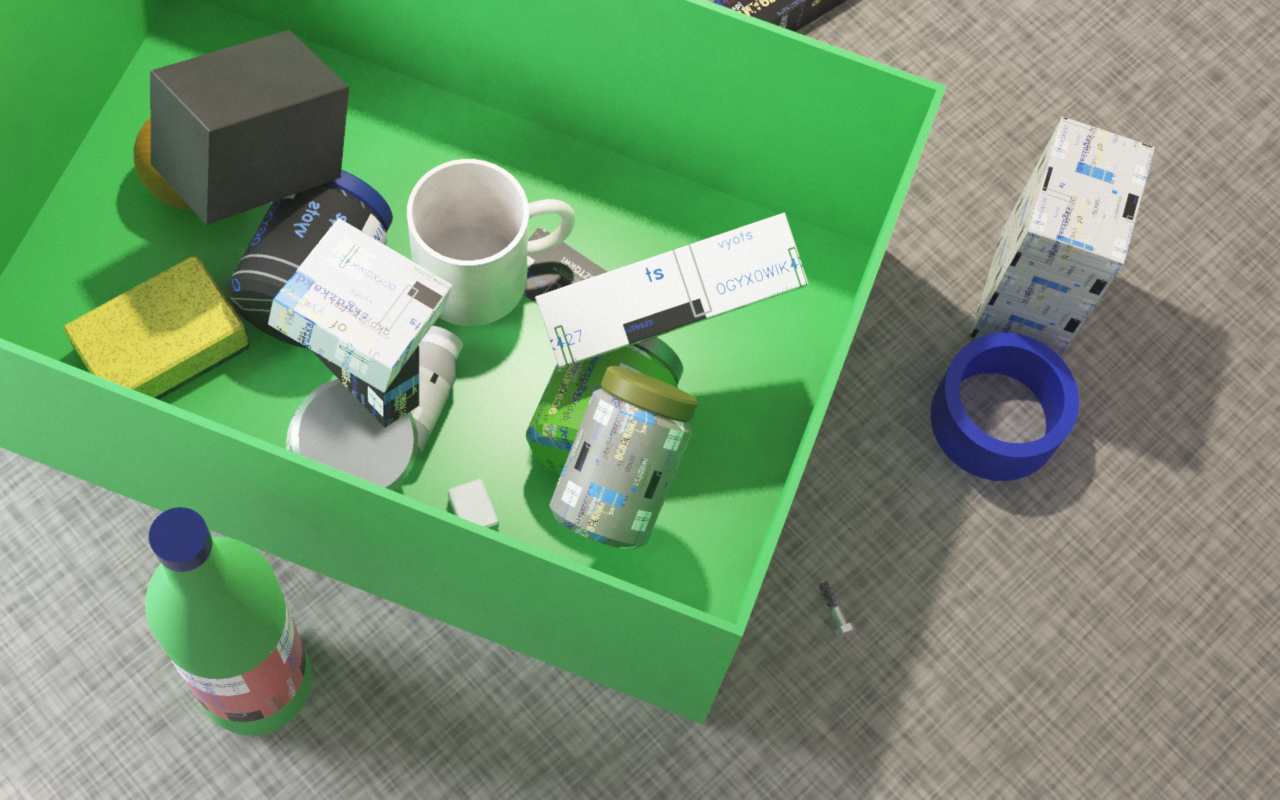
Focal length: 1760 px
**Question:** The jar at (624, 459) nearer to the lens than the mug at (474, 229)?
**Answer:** Yes

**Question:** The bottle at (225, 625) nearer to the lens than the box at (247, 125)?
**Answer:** Yes

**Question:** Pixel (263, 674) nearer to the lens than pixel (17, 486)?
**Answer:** Yes

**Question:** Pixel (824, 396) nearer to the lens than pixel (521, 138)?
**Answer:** Yes

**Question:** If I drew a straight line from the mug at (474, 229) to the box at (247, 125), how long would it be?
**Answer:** 0.23m

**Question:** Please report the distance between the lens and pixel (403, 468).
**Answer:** 1.18m

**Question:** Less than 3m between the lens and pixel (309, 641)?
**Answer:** Yes

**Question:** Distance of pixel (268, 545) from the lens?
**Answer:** 1.21m

